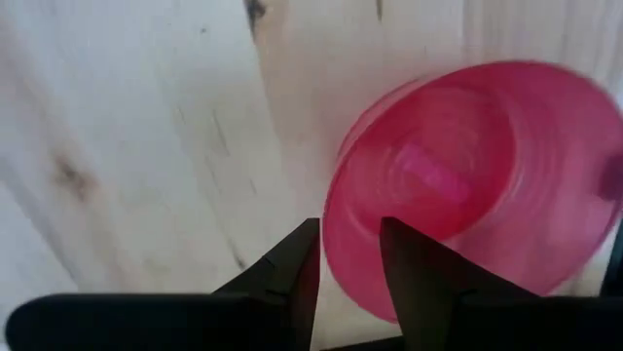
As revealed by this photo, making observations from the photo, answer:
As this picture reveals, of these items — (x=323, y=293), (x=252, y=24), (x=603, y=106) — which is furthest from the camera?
(x=323, y=293)

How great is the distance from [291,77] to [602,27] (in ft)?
0.466

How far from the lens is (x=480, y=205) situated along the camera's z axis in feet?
0.551

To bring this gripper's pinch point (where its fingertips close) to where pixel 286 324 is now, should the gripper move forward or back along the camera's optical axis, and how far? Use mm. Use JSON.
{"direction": "back", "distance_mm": 55}

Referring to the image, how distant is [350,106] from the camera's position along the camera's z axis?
14.7 cm

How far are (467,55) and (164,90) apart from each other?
0.135 metres

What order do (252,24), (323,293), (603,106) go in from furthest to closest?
(323,293), (603,106), (252,24)

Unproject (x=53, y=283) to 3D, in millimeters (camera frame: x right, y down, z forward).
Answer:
(-147, 59, 176)

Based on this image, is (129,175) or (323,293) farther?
(323,293)

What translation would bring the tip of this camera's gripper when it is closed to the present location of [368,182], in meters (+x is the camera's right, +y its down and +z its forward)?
(0.017, -0.017, 0.049)

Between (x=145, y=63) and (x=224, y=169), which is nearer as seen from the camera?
(x=145, y=63)

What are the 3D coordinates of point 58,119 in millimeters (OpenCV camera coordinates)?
(-113, -26, 137)

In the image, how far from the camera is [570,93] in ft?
0.473

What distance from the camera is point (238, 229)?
0.562 feet

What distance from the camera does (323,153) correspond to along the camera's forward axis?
0.513 feet

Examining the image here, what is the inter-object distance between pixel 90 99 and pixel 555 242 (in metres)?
0.234

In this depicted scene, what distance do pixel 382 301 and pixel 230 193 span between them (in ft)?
0.300

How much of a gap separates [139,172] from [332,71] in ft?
0.339

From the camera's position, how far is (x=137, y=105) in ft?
0.453

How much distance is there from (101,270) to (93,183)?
0.182 feet

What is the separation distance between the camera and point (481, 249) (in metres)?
0.166

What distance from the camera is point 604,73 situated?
0.495 feet

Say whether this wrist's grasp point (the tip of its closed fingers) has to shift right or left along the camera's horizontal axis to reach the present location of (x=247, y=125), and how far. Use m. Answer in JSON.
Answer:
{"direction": "left", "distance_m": 0.041}

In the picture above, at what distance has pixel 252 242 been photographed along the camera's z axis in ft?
0.576

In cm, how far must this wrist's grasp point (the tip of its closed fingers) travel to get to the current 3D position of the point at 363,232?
6.0

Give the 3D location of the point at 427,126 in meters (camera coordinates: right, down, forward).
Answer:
(0.053, -0.024, 0.147)
